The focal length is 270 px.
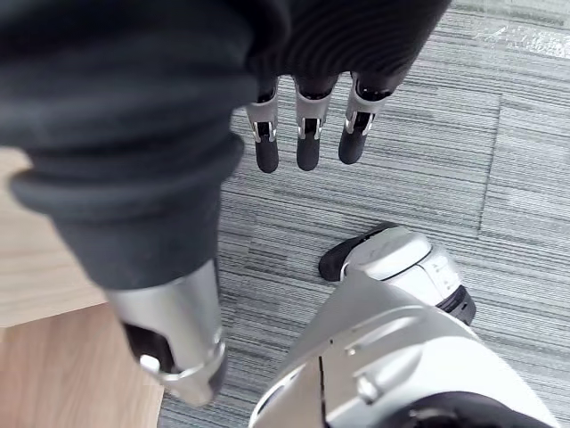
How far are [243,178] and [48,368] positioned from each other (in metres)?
0.580

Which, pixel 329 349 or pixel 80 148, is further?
pixel 329 349

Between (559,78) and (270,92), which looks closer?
(270,92)

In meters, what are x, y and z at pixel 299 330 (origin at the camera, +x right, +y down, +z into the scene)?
(0.048, 0.228, 0.582)

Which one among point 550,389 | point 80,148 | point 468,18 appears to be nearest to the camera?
point 80,148

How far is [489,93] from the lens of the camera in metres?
0.579

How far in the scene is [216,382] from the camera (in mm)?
89

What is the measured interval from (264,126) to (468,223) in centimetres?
57.6

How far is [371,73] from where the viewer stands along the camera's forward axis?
0.089 m

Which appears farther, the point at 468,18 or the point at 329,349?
the point at 468,18

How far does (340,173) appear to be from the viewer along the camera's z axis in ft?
1.973

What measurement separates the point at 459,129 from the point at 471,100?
71 mm

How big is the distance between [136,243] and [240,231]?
56.5 cm

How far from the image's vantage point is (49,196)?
45 millimetres

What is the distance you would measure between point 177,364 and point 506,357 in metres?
0.702

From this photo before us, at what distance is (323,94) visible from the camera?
5.72 inches

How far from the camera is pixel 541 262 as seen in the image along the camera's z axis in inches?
21.23

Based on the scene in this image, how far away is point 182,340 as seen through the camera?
0.070 metres

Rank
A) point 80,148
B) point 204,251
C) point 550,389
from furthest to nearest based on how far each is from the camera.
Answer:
point 550,389, point 204,251, point 80,148

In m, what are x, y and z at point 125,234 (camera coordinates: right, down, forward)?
(-0.029, 0.002, 0.052)

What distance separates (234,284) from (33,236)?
1.335 feet

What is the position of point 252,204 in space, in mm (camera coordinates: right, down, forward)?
(-56, -45, 619)

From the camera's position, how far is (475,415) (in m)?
0.088
